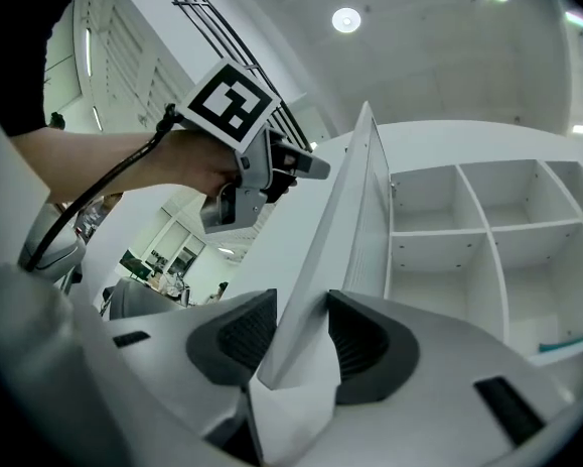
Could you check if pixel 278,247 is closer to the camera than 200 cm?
yes

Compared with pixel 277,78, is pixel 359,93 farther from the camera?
yes

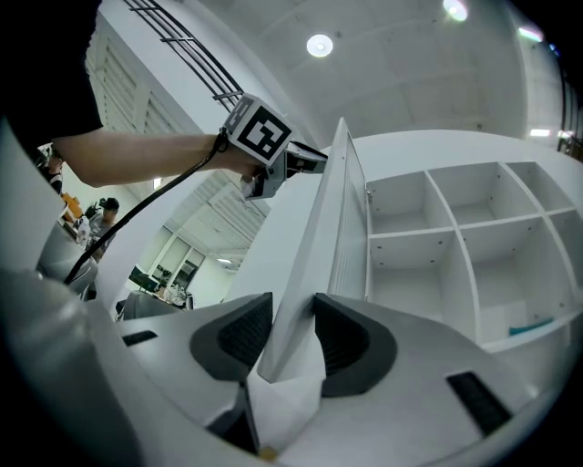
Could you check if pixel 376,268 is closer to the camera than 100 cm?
yes

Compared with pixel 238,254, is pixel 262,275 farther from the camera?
no

